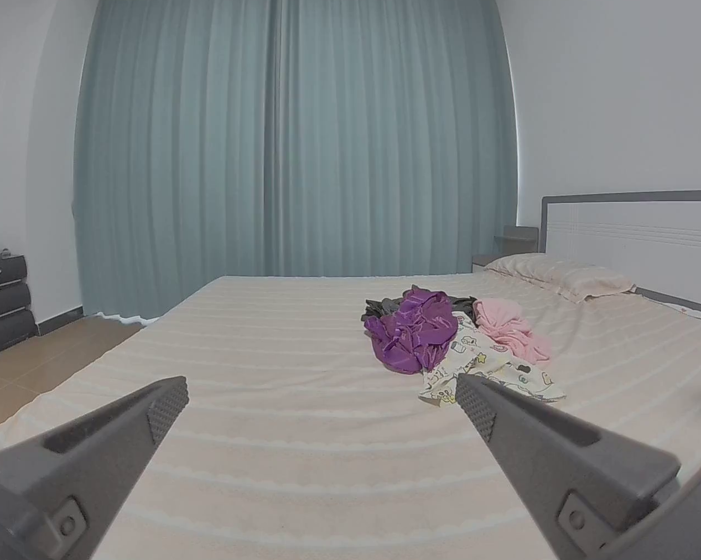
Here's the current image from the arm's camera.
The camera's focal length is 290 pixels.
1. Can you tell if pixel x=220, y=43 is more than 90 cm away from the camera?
yes
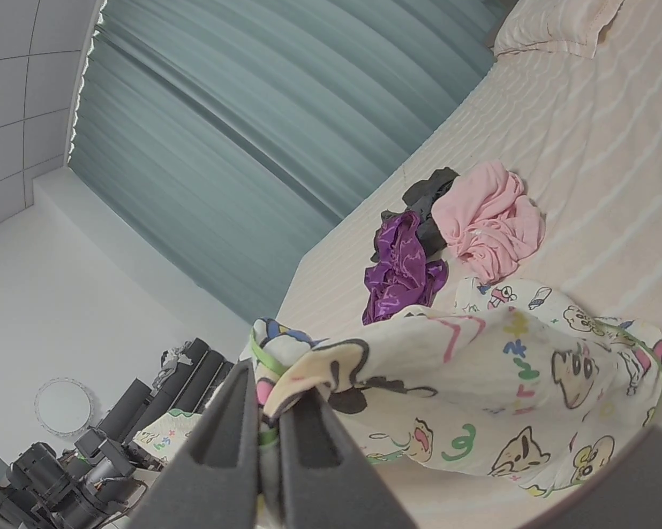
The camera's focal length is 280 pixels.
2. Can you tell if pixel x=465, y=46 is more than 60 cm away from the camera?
yes
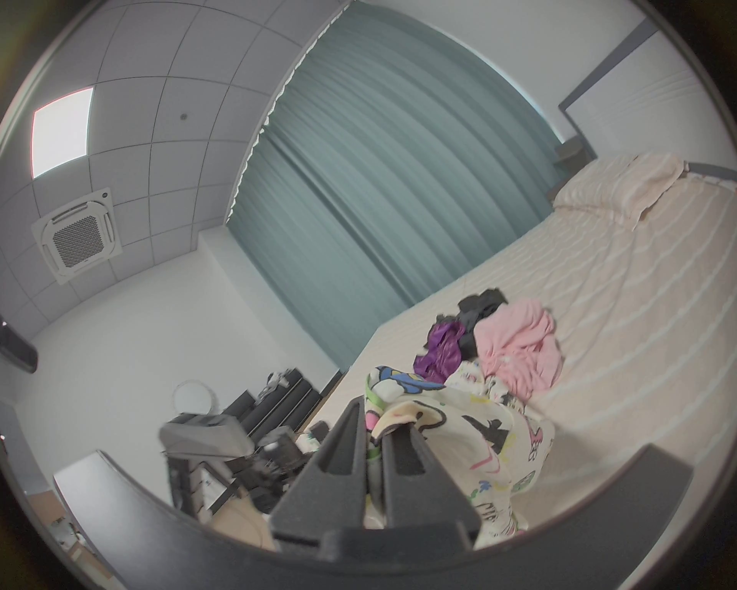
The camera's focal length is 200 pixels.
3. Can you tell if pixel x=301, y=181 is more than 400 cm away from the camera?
no
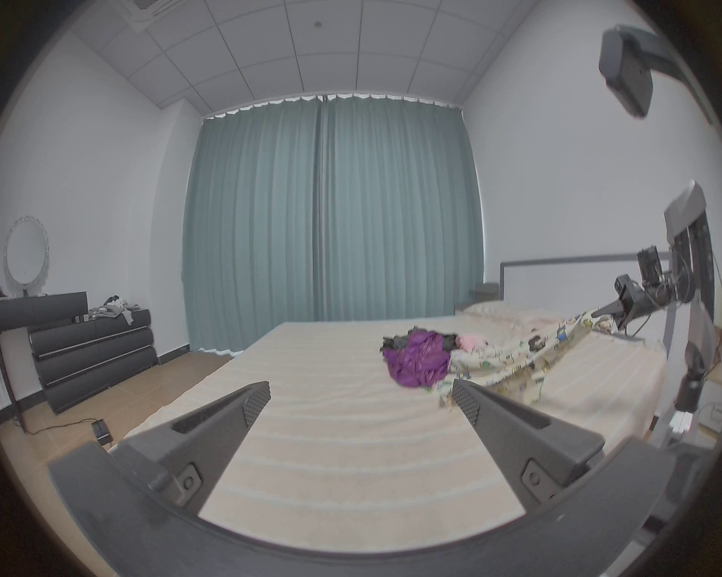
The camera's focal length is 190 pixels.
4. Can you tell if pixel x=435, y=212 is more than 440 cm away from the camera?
no
